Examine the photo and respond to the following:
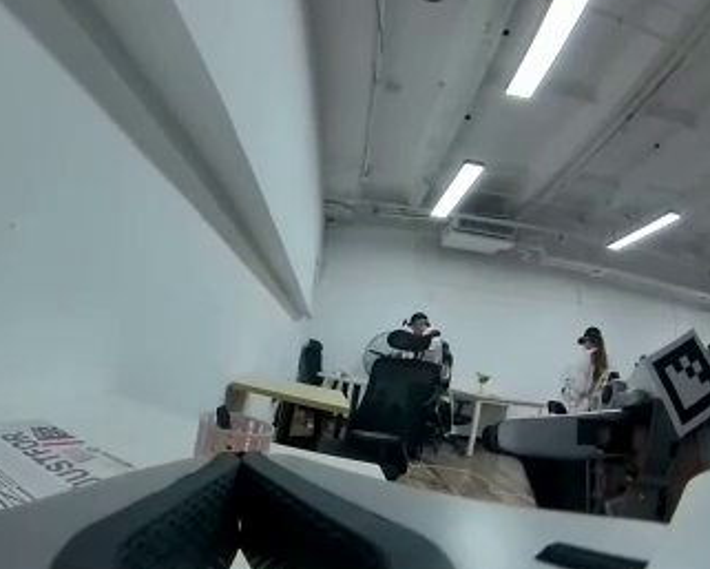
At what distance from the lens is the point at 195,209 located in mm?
972

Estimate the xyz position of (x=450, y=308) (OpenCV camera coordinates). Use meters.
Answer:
(1.450, 0.363, 5.282)

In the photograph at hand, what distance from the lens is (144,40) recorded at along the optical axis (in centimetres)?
48.5

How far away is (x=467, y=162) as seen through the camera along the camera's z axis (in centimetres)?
336.3

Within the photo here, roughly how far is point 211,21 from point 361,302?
4.753 meters

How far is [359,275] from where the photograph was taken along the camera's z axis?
5.300 meters

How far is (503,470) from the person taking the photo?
145.20 inches

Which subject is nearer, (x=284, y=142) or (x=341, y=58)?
(x=284, y=142)

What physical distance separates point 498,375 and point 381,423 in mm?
3905

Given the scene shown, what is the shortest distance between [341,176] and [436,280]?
218.4 cm

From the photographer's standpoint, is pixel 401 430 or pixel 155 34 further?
pixel 401 430

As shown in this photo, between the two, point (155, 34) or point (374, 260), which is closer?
point (155, 34)

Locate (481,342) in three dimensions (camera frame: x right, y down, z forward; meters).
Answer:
(1.922, 0.847, 5.203)

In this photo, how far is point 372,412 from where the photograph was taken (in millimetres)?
1926

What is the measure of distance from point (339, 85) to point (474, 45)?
120.5 cm

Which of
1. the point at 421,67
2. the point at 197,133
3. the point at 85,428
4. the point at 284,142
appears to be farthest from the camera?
the point at 421,67

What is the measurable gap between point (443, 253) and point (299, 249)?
3.404 meters

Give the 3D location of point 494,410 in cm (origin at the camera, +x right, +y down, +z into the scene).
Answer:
(209.3, 178.5, 486.9)

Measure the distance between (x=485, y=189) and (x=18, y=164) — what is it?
5.275 m

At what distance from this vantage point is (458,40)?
251.8 centimetres

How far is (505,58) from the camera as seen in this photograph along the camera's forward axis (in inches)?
105.73

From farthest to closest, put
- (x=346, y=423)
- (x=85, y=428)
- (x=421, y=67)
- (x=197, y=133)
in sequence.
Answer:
(x=421, y=67) → (x=346, y=423) → (x=197, y=133) → (x=85, y=428)

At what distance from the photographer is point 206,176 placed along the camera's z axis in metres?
1.018
